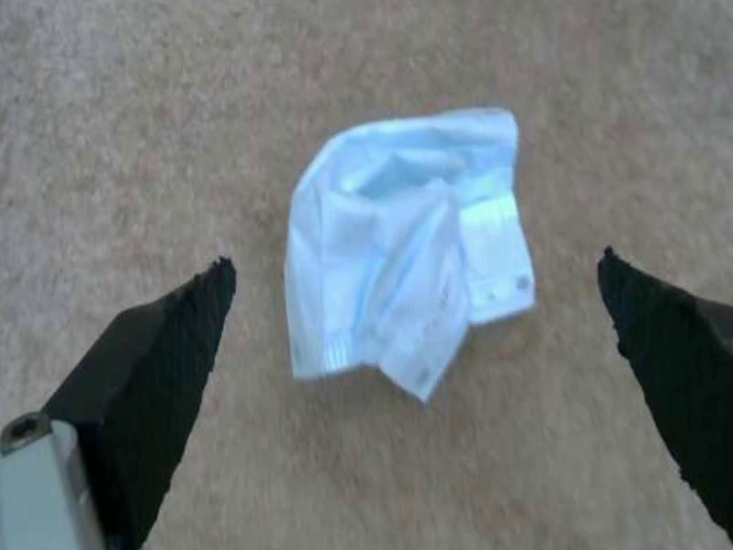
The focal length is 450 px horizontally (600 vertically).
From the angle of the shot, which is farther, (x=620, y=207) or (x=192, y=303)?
(x=620, y=207)

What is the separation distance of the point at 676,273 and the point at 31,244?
31.6 cm

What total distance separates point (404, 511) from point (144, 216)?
16.2 cm

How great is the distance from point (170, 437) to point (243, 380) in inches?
4.94

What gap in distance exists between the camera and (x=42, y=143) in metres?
0.218

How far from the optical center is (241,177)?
22.1 cm

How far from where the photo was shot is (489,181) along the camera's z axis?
0.704 feet

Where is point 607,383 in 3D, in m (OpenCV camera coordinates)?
(0.120, 0.041, 0.219)

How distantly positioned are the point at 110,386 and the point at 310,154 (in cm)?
16.0

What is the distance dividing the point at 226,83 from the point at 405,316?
0.410ft

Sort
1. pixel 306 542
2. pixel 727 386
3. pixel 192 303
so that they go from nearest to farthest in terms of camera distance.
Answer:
1. pixel 727 386
2. pixel 192 303
3. pixel 306 542

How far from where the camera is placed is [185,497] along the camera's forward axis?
0.680 feet

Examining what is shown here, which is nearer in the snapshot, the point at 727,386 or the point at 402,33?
the point at 727,386

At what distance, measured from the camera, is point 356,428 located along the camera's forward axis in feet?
0.698

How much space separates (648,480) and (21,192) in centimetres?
32.0

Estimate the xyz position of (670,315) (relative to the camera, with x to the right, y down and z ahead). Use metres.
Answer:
(0.065, 0.006, 0.093)

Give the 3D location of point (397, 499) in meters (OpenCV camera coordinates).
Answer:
(0.015, 0.079, 0.211)

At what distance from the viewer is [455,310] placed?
199mm

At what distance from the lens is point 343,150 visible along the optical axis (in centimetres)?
19.6

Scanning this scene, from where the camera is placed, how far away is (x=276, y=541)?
0.207m

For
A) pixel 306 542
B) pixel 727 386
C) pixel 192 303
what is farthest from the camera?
pixel 306 542

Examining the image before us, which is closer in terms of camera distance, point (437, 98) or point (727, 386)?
point (727, 386)

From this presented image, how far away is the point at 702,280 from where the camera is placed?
0.740 ft
